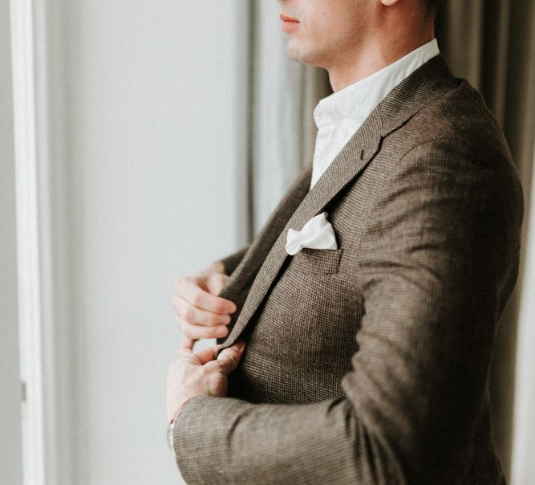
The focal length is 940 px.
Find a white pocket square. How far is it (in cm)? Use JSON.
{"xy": [312, 235], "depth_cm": 107.7}
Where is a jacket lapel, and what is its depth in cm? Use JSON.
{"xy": [344, 173], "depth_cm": 109.2}
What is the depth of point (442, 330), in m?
0.917
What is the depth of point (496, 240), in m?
0.982
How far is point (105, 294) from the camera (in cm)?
163.4
